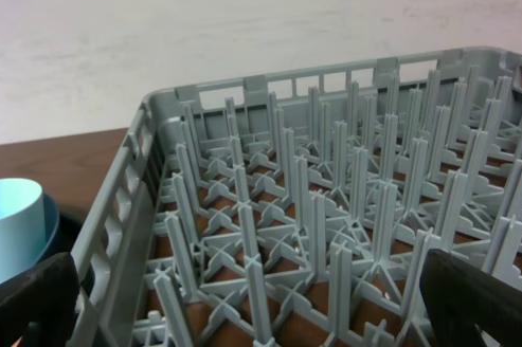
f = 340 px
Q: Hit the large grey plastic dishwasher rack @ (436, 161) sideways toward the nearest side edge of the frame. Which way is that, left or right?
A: right
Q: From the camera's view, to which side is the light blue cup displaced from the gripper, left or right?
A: left
